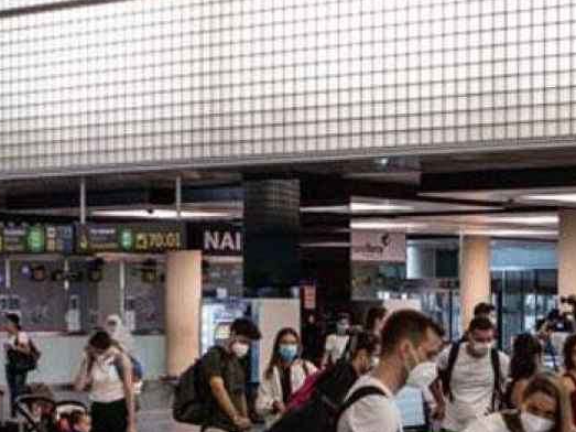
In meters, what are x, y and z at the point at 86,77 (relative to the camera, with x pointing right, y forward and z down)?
(-2.38, 21.97, -1.64)

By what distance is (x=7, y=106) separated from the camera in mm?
23024

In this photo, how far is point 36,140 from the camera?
22.6m

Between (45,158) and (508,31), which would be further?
(45,158)

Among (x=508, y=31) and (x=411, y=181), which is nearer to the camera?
(x=508, y=31)

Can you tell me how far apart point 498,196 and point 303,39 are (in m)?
5.48

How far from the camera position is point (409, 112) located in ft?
61.6

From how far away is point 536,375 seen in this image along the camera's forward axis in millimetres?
6461

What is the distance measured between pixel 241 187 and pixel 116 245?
174 centimetres

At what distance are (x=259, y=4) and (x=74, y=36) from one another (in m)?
2.94

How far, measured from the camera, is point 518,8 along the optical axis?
17.8 m

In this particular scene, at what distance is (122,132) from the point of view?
21.5 metres

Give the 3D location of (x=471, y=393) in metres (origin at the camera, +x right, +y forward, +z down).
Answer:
(1.28, 12.46, 1.25)

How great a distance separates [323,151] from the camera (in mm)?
19568

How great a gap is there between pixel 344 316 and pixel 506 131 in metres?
2.97

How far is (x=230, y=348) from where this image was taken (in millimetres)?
13802

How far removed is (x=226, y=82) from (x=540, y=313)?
29047 mm

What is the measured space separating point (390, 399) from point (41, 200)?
20.7 meters

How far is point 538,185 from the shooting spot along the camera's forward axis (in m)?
22.3

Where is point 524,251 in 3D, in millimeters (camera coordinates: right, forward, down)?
(6358, 47868, 944)
